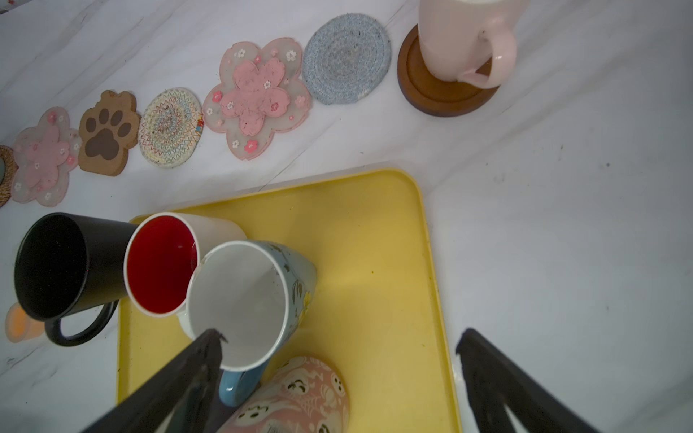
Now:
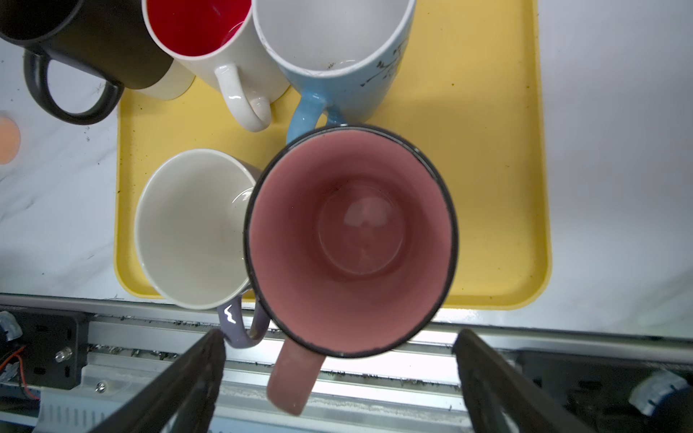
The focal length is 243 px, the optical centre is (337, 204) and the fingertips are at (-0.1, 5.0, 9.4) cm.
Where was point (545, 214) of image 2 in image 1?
[455, 399]
